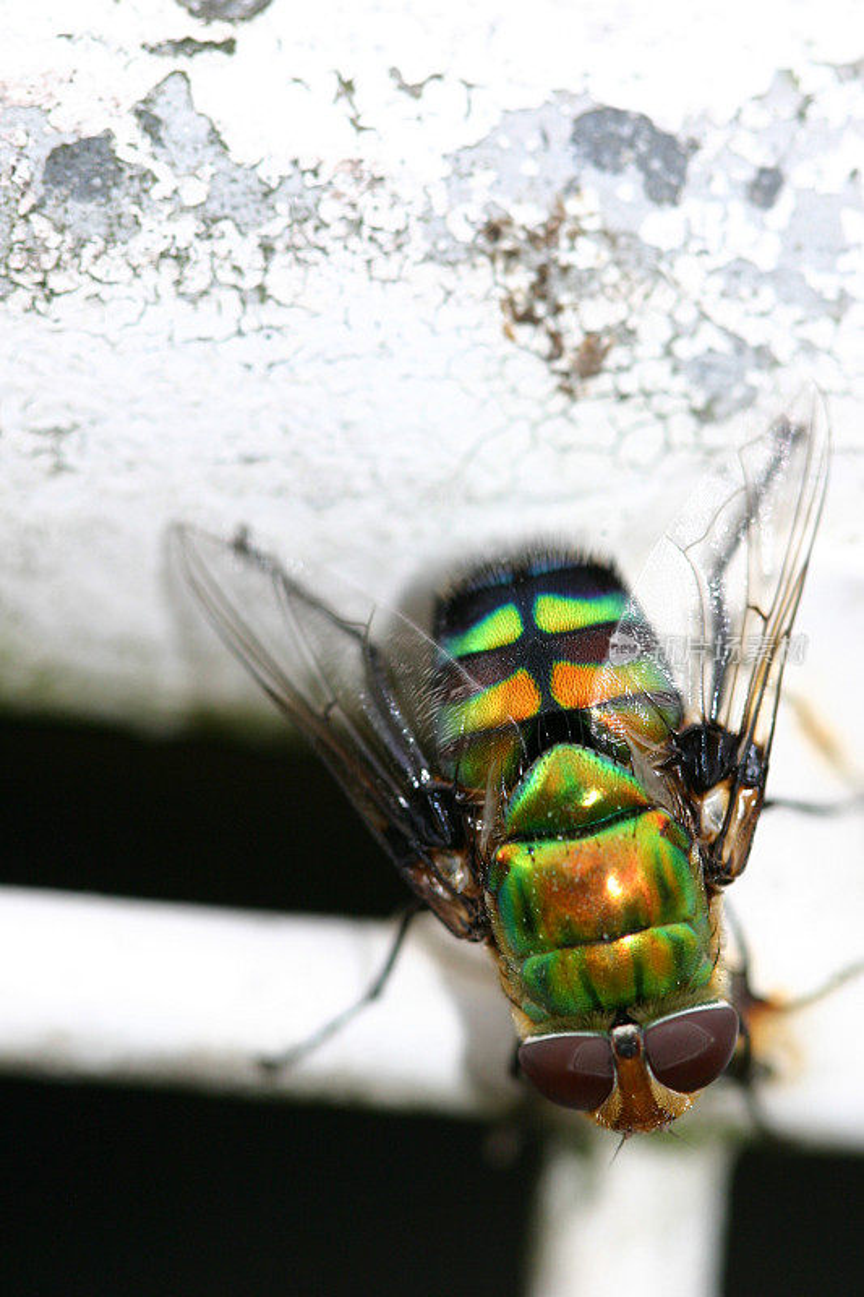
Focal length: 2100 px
Input: What's the z-distance of the metallic green fly from the camera, in cm? Tell me briefly.
Output: Looks like 3.8 cm.
